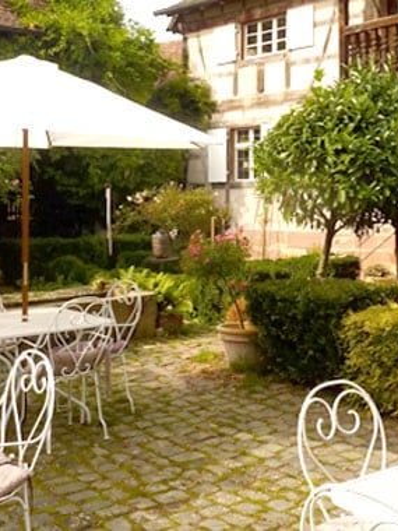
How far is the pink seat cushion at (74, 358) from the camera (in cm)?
566.8
